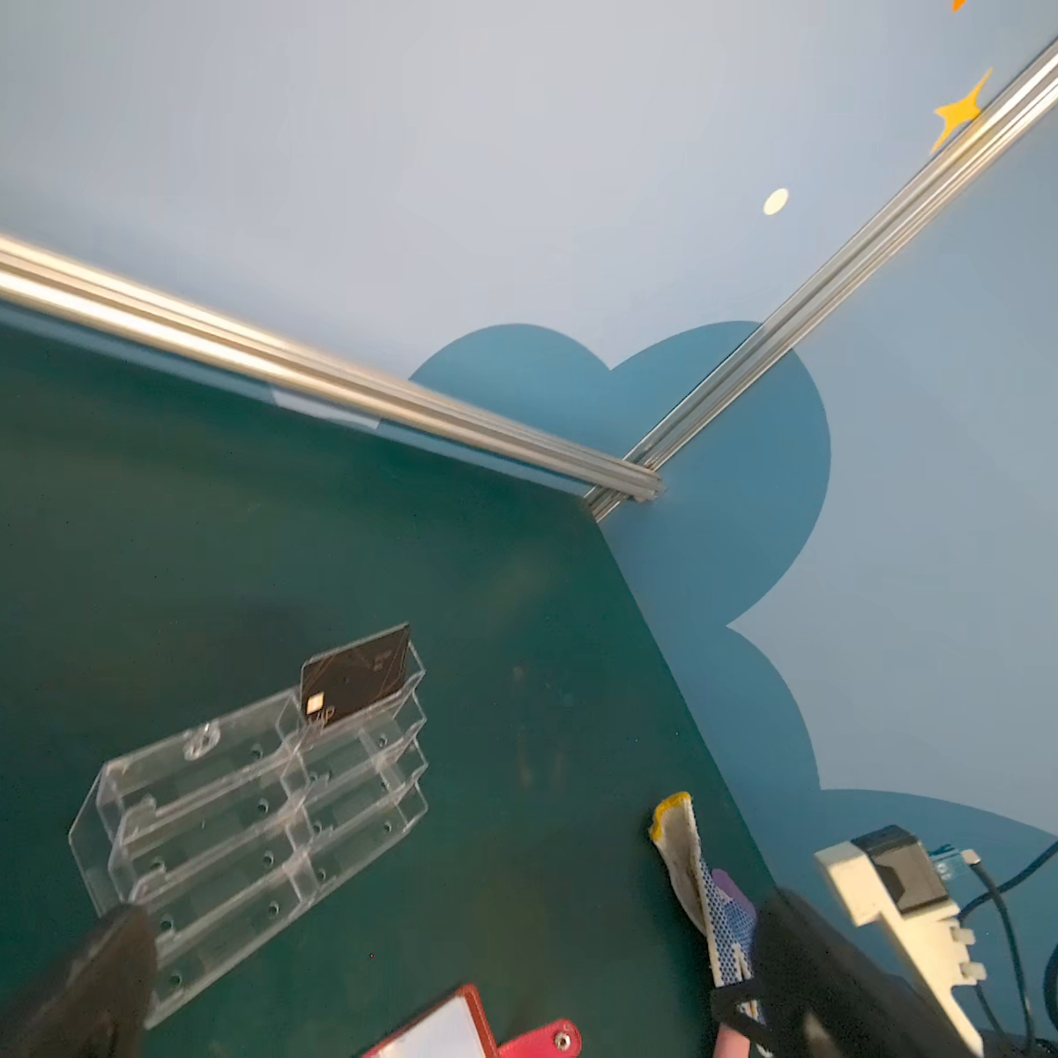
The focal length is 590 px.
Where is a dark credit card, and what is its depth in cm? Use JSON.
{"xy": [350, 677], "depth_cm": 37.1}
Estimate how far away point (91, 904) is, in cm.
30.3
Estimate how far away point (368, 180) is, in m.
0.466
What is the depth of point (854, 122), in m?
0.558
